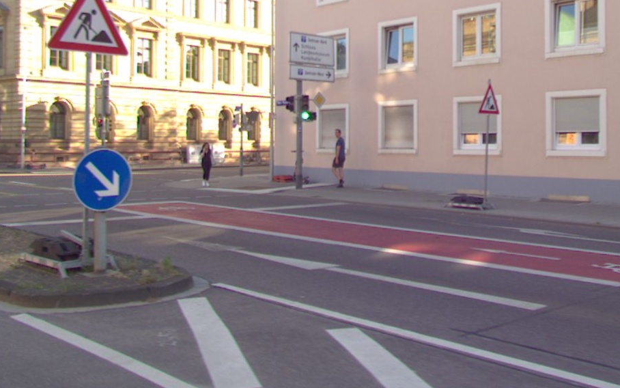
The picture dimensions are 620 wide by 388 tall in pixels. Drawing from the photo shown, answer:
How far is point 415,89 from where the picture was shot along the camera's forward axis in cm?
2146

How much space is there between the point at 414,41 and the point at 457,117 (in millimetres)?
5766

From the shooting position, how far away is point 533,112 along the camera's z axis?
718 inches

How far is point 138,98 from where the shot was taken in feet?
167

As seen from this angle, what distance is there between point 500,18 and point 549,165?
4.36 m

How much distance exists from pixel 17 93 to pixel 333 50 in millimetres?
29358

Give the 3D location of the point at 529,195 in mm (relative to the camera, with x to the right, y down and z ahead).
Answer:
(6099, 53, 18447)

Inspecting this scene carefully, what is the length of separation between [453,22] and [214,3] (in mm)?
38826

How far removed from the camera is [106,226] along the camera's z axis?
41.0ft

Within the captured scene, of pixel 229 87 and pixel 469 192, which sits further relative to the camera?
pixel 229 87

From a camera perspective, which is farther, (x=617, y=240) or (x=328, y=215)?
(x=328, y=215)

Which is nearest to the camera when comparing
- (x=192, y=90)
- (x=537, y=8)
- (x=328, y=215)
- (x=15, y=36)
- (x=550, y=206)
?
(x=328, y=215)

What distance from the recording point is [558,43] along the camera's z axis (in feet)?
57.9

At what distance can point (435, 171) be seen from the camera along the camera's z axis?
21009mm

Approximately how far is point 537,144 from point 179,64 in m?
39.9

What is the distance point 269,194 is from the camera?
21390mm

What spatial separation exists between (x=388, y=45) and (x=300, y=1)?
4.84 m

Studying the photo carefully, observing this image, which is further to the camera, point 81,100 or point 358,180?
point 81,100

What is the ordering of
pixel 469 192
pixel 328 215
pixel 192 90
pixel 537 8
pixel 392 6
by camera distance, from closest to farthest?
1. pixel 328 215
2. pixel 537 8
3. pixel 469 192
4. pixel 392 6
5. pixel 192 90

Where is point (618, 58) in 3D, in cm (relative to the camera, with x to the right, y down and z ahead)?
(779, -329, 1626)

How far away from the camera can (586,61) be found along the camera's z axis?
1690 centimetres

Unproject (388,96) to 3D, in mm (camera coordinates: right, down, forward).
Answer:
(2650, -3141, 22400)

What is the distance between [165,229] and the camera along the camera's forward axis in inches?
470
